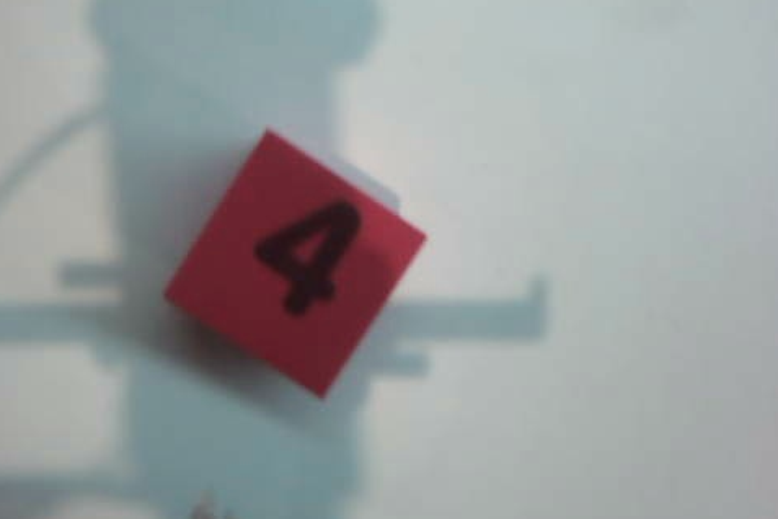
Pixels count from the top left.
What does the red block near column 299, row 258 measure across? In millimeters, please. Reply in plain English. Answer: A grasp on the red block near column 299, row 258 requires a jaw opening of about 50 mm.
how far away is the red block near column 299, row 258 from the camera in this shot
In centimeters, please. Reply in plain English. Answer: Looking through the camera, the red block near column 299, row 258 is about 19.1 cm away.
